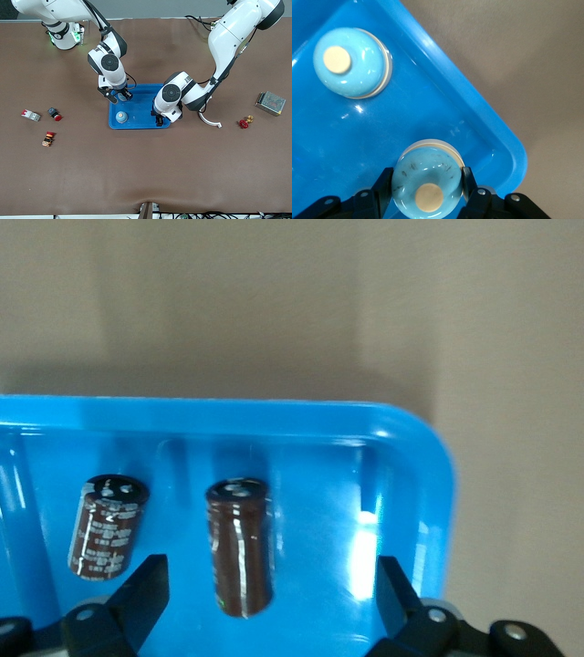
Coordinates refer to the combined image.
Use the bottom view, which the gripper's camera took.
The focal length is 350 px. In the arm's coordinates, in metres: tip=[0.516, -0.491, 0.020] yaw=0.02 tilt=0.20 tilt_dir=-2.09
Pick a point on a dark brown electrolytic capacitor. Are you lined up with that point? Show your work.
Dark brown electrolytic capacitor: pixel (240, 546)
Where the gripper would land: (280, 546)
Offset right in the image ≈ -0.014 m
Offset up in the image ≈ 0.017 m
Image right, in the arm's axes = (cos(yaw), sin(yaw)) = (cos(0.02), sin(0.02)) = (1.000, 0.020)
Image up, in the arm's axes = (-sin(yaw), cos(yaw)) = (-0.020, 1.000)
Move = offset right × image right + offset up × image up = -0.014 × (1.000, 0.020) + 0.017 × (-0.020, 1.000) = (-0.014, 0.017) m
New position = tip + move = (0.516, -0.491) + (-0.014, 0.017) = (0.502, -0.474) m
Length of the move = √((-0.014)² + 0.017²) = 0.022 m
Lined up (within 0.02 m)? 0.022 ≥ 0.02, so no
